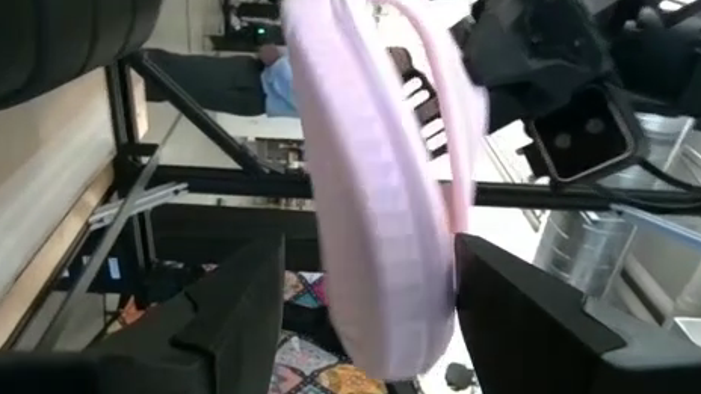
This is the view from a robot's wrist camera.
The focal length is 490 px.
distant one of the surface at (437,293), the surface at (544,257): surface at (544,257)
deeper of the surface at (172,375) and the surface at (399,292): surface at (399,292)
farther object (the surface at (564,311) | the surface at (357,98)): surface at (357,98)
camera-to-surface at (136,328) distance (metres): 0.063
